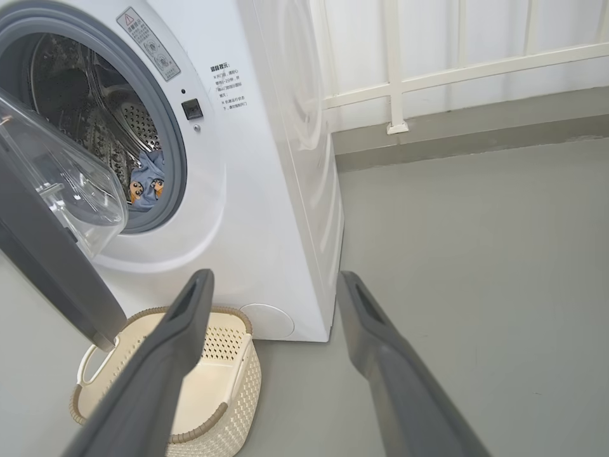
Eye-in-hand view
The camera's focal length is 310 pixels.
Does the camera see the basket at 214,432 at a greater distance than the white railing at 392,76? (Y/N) N
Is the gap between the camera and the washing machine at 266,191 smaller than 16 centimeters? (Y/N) N
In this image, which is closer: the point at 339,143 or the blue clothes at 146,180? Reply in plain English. From the camera's viewpoint, the closer of the point at 339,143 and the blue clothes at 146,180 is the blue clothes at 146,180.
